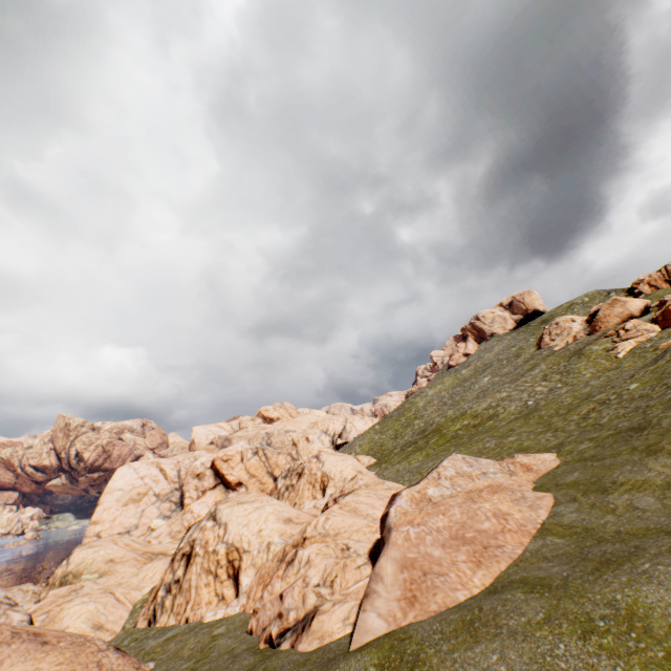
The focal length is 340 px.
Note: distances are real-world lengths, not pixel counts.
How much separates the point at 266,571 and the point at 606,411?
80.8 feet

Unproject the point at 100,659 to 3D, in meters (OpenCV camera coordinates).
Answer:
(-8.84, 12.18, 12.59)

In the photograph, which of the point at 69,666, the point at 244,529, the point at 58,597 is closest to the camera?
the point at 69,666

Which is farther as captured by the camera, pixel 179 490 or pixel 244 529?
pixel 179 490

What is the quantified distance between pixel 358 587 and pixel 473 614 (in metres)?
6.26

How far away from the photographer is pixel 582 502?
1124 cm

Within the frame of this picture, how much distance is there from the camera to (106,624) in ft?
74.3

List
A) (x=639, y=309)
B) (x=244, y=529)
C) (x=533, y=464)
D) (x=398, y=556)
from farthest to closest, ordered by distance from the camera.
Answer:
(x=639, y=309) → (x=244, y=529) → (x=533, y=464) → (x=398, y=556)

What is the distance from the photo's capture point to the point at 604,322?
59875 millimetres

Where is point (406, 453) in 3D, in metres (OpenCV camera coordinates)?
(10.90, 18.16, 51.66)

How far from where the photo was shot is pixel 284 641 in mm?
10539

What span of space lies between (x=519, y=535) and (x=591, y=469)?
19.6 feet

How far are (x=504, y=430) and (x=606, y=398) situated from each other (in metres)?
8.79

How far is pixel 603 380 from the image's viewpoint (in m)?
36.8

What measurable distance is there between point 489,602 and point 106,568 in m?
42.0

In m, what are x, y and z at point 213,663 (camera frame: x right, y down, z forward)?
(-4.38, 11.74, 12.02)

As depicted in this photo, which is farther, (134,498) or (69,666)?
(134,498)

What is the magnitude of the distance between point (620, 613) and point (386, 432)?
77.0 metres

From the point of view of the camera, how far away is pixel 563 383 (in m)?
45.8

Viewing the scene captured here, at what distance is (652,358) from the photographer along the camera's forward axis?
3516 centimetres

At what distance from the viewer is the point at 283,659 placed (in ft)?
30.4

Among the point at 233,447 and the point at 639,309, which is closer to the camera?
the point at 639,309

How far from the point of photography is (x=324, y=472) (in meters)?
35.7
